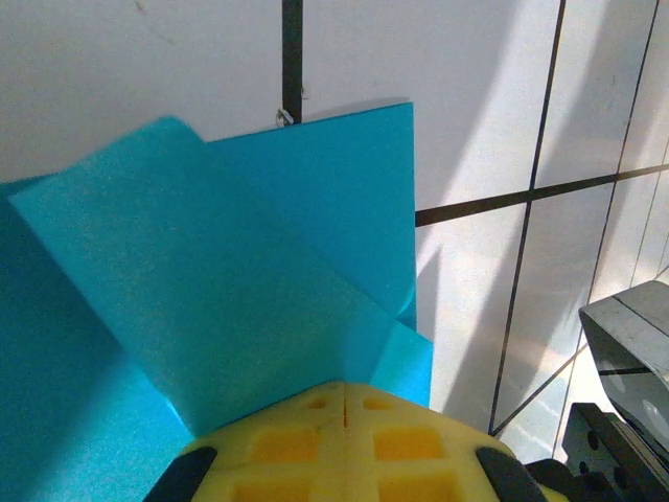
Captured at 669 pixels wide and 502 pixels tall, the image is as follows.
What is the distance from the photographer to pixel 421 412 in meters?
0.076

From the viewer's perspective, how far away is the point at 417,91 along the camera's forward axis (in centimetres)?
8.7

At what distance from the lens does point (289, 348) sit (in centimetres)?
7.7

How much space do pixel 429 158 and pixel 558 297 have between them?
0.420ft

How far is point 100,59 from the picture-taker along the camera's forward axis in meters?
0.048

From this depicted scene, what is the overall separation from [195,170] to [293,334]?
35mm

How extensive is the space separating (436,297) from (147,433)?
0.077 meters

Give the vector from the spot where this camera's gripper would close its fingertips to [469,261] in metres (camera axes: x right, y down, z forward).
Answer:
(0.039, -0.032, 0.028)

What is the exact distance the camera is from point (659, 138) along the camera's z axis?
0.245 meters

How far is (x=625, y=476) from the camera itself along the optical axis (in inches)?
5.26

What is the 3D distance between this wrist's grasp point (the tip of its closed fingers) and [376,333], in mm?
18

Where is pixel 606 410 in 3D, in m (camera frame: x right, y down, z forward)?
(0.227, 0.130, 0.339)

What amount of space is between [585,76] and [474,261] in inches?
3.36

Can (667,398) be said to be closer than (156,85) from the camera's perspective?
No

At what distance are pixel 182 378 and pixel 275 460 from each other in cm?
1.9

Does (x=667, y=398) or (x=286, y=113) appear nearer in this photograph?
(x=286, y=113)

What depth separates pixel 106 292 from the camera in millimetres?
53

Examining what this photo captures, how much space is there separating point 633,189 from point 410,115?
0.216 meters

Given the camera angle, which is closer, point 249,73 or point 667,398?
point 249,73

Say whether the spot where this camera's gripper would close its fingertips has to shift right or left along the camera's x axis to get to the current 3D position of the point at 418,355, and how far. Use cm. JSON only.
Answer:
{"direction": "right", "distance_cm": 2.1}

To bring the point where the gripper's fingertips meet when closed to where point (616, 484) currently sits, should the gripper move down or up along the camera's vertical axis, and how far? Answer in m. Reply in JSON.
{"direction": "down", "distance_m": 0.043}

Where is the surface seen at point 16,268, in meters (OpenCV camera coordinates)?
(-0.037, 0.002, 0.047)

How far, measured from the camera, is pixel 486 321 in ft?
0.458

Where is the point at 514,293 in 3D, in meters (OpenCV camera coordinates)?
(0.066, 0.015, 0.150)

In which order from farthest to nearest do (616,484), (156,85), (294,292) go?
(616,484)
(294,292)
(156,85)

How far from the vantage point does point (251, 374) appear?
0.072m

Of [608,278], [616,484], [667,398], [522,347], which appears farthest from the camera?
[608,278]
